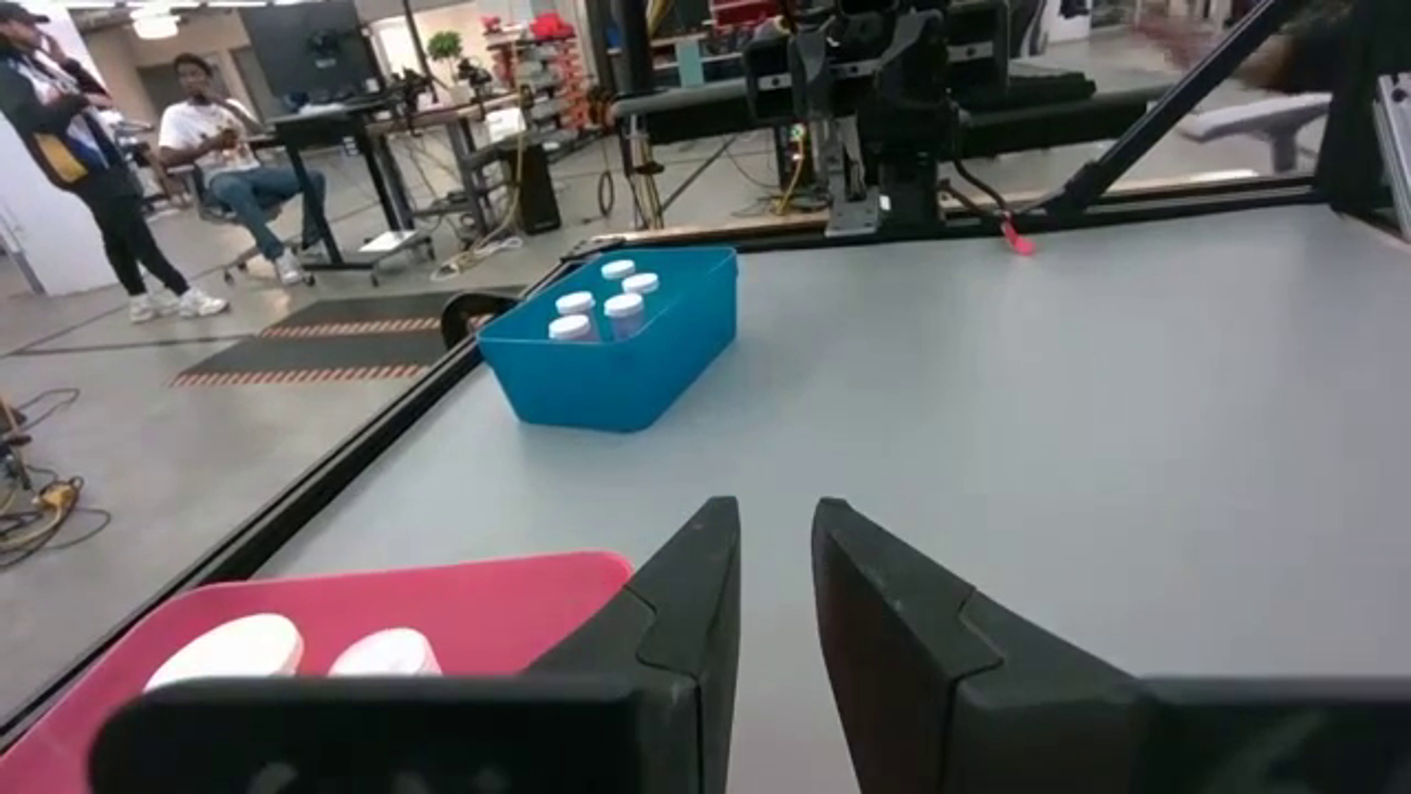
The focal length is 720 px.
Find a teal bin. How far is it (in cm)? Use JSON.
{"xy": [580, 384], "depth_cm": 48.4}
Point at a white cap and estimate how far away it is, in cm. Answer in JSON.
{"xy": [261, 636], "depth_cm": 26.2}
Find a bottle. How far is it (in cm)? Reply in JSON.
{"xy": [625, 307], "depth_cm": 51.6}
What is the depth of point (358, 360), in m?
2.72
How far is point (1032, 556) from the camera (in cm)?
32.3
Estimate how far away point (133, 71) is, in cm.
372.3
